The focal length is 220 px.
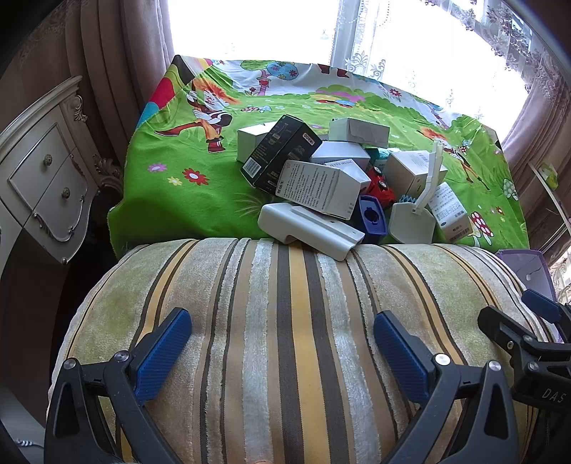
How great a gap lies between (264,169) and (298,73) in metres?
0.545

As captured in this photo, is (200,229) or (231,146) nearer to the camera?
(200,229)

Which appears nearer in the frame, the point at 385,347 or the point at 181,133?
the point at 385,347

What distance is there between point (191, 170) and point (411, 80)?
2.732 feet

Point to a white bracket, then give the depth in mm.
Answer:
[310,232], 160 mm

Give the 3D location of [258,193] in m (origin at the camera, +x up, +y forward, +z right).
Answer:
(0.061, 0.247, -0.027)

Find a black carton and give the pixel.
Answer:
(278, 154)

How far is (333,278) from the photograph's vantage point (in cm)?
13.4

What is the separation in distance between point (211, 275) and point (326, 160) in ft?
0.586

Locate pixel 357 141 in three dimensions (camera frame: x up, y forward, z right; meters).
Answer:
(0.139, 0.255, 0.100)

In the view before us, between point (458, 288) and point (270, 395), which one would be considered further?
point (458, 288)

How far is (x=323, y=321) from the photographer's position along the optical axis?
0.357ft

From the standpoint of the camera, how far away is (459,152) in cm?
43.0

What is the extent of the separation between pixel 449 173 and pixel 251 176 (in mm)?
398

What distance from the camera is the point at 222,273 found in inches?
5.33

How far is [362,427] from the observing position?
0.064 metres

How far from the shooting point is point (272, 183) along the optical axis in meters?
0.219

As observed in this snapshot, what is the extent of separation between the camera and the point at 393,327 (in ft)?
0.293

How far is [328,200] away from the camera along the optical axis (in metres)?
0.173
